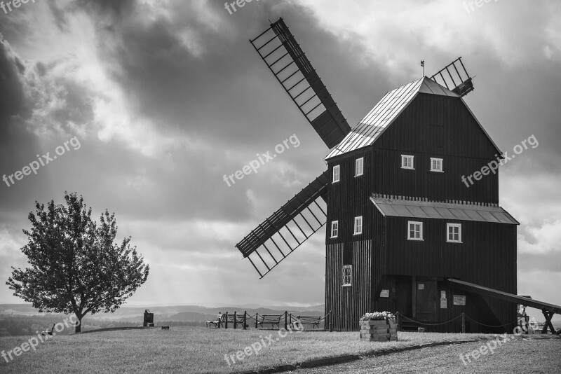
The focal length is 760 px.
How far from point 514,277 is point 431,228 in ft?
21.5

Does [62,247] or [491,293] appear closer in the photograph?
[491,293]

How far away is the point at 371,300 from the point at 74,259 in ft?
73.0

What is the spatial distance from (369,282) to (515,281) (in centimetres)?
956

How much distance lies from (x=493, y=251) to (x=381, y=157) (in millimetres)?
8969

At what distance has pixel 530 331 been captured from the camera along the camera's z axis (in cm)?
4422

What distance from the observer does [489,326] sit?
44.9 meters

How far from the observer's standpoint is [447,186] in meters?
47.6

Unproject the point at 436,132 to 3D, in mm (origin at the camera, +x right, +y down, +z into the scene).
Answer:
(9921, -3456, 48062)

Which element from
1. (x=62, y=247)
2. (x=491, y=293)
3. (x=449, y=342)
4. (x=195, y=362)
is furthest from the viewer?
(x=62, y=247)

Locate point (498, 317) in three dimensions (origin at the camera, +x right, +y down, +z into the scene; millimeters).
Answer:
(13044, 7835, 45281)

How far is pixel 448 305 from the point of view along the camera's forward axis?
148 ft

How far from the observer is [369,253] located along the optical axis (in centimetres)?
4481

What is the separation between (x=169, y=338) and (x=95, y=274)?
17445 mm

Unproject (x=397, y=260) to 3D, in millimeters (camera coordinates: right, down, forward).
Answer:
(6828, 4260, 43938)

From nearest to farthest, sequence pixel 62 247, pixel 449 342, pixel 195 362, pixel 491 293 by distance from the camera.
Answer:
pixel 195 362, pixel 449 342, pixel 491 293, pixel 62 247

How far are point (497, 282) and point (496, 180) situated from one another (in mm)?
7045

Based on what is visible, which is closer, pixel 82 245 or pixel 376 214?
pixel 376 214

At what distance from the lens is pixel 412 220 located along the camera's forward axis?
4466cm

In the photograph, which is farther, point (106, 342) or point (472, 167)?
point (472, 167)

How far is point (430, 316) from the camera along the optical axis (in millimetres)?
44750

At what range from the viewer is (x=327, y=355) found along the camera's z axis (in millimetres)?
29047

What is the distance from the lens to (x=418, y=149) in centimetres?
4747
